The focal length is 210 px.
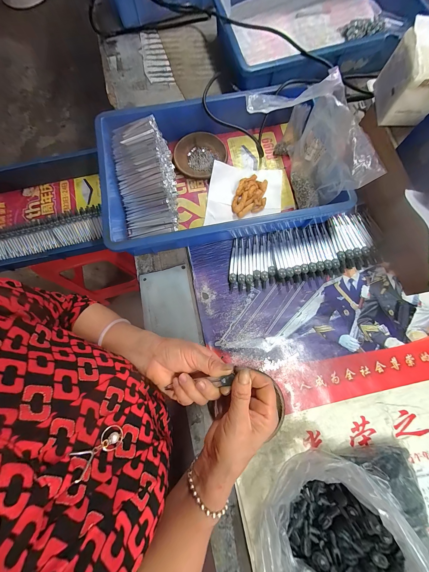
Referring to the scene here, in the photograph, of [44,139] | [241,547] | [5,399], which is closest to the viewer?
[5,399]

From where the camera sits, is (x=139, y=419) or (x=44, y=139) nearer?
(x=139, y=419)

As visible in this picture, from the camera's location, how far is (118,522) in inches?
7.05

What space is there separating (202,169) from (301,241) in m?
0.258

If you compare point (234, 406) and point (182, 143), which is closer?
point (234, 406)

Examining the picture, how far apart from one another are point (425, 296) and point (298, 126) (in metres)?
0.402

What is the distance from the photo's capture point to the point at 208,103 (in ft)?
1.343

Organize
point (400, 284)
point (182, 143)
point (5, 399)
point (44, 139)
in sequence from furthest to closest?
point (44, 139) > point (182, 143) > point (400, 284) > point (5, 399)

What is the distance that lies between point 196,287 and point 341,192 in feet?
1.003

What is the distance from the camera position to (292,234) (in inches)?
16.61

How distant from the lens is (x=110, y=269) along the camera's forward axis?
1068 millimetres

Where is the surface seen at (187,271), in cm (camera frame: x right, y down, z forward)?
(-5.3, -2.8, 40.9)

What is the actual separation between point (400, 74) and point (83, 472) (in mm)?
630

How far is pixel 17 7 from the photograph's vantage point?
125.2 centimetres

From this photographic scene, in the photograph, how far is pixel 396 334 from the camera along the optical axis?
0.378 metres

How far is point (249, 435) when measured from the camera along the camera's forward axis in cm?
23.0

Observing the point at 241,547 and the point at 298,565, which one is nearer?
the point at 298,565

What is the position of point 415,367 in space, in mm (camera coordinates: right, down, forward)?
(350, 142, 366)

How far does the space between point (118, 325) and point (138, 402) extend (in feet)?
0.398

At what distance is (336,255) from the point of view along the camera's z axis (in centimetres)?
39.9

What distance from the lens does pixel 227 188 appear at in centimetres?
43.9

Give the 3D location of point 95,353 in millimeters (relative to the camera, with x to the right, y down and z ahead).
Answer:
(-146, 82, 255)

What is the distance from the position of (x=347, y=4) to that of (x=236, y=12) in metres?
0.295
